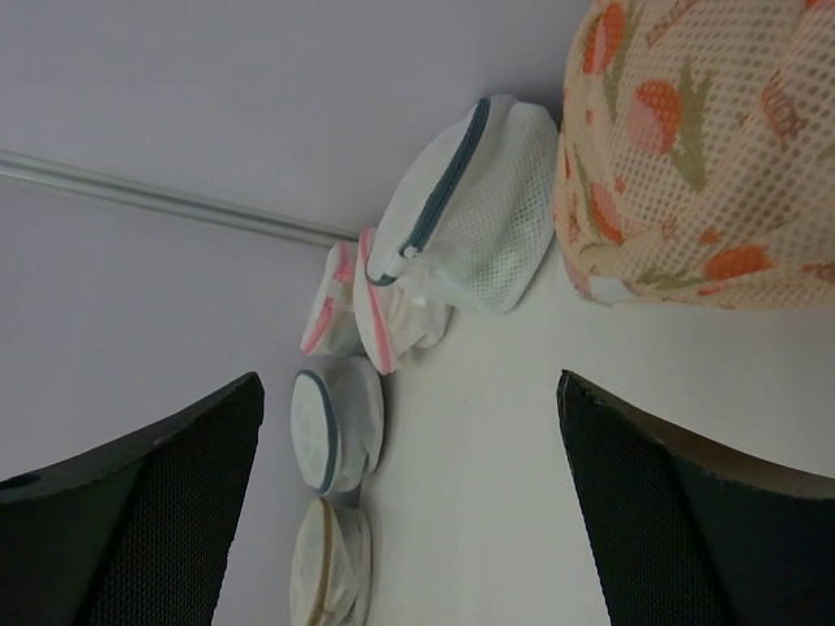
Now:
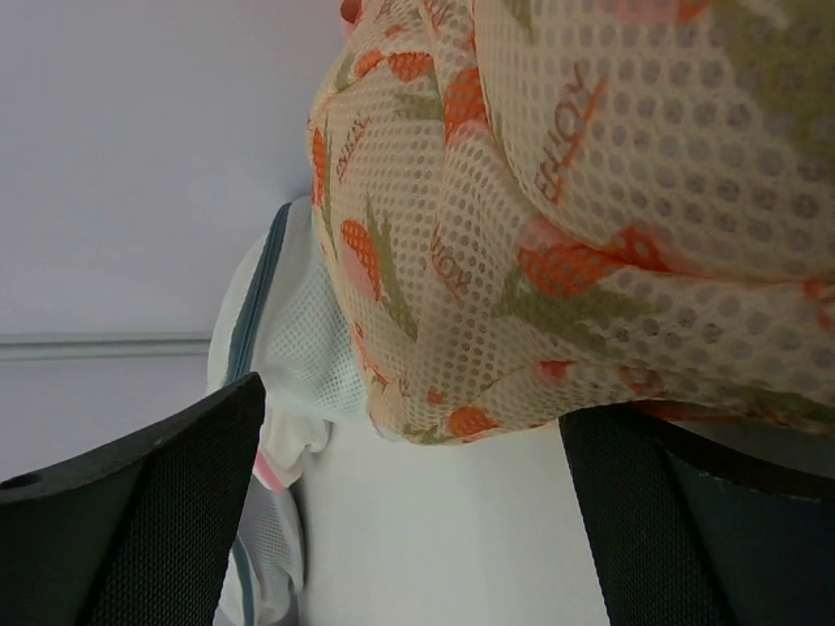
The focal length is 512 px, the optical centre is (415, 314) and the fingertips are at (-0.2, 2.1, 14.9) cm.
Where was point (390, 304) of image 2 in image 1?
[682, 155]
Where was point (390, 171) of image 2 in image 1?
[728, 33]
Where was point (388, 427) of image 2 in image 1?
[619, 277]
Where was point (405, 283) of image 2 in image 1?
[709, 135]
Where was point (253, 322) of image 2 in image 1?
[448, 193]
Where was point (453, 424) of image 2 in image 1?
[713, 265]
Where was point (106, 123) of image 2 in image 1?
out of view
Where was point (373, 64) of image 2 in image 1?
out of view
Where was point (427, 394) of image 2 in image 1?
[701, 233]
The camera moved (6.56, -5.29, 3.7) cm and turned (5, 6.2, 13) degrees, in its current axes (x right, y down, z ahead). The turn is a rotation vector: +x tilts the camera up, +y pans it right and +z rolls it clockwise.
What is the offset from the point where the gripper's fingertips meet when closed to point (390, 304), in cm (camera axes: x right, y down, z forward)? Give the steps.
Same point in image 1: (682, 155)
Lens distortion: small
With the camera's turn undone = (682, 155) rotated by (-5, -6.2, -13) degrees = (576, 163)
Shift in x = 576 − 390 = 186 px
Pixels from centre = 576 − 415 = 161 px
Depth = (focal length × move right − pixels from centre × move ahead) ÷ shift = (512 × 6.56 − 161 × 3.7) ÷ 186 = (3358.72 − 595.7) ÷ 186 = 2763.02 ÷ 186 = 14.9 cm
Right of the camera = (x − centre x) × depth ÷ focal length = (390 − 415) × 14.9 ÷ 512 = -0.7 cm
Down from the camera = (y − centre y) × depth ÷ focal length = (304 − 314) × 14.9 ÷ 512 = -0.3 cm
Offset = (right, down, depth) − fingertips = (-0.7, -0.3, 14.9) − (-0.2, 2.1, 14.9) = (-0.5, -2.4, 0.0) cm
Would closing now pinch that exact spot? no
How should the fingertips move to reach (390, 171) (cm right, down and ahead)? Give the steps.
Same point in image 1: (728, 33)
Lens distortion: small
With the camera's turn undone = (728, 33) rotated by (-5, -6.2, -13) degrees = (587, 50)
Shift in x = 587 − 390 = 197 px
Pixels from centre = 587 − 415 = 172 px
Depth = (focal length × move right − pixels from centre × move ahead) ÷ shift = (512 × 6.56 − 172 × 3.7) ÷ 197 = (3358.72 − 636.4) ÷ 197 = 2722.32 ÷ 197 = 13.8 cm
Right of the camera = (x − centre x) × depth ÷ focal length = (390 − 415) × 13.8 ÷ 512 = -0.7 cm
Down from the camera = (y − centre y) × depth ÷ focal length = (171 − 314) × 13.8 ÷ 512 = -3.9 cm
Offset = (right, down, depth) − fingertips = (-0.7, -3.9, 13.8) − (-0.2, 2.1, 14.9) = (-0.5, -6.0, -1.1) cm
Would closing now pinch that exact spot? no
